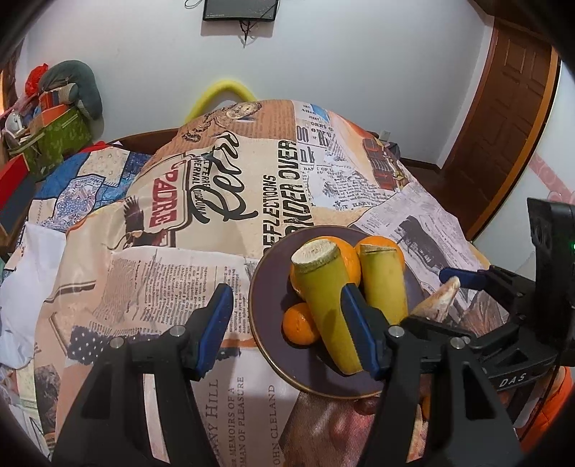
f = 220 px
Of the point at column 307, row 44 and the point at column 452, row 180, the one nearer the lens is the point at column 307, row 44.
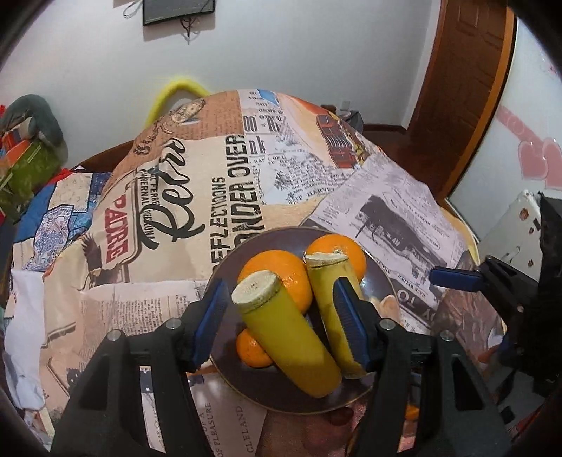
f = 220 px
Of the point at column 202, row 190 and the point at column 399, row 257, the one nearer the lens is the point at column 399, row 257.
